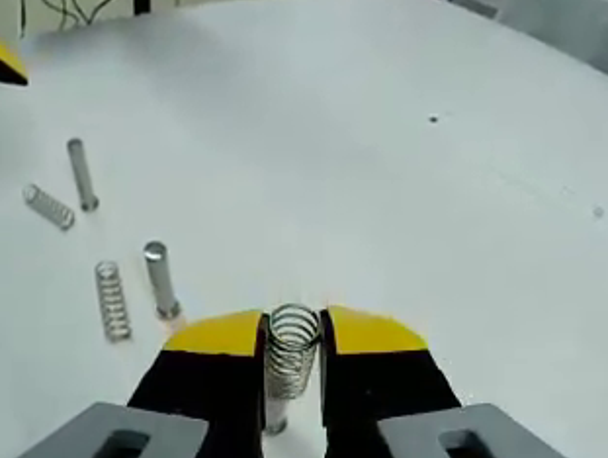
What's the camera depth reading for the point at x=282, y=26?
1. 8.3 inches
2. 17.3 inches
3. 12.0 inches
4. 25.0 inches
4.
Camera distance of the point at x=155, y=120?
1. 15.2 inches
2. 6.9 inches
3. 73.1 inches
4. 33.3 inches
1.
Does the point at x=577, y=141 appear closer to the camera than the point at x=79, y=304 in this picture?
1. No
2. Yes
1.
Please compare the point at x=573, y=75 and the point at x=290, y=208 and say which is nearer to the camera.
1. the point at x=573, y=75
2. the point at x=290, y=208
2.
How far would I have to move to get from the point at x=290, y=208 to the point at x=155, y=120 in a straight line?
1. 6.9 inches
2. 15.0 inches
1.
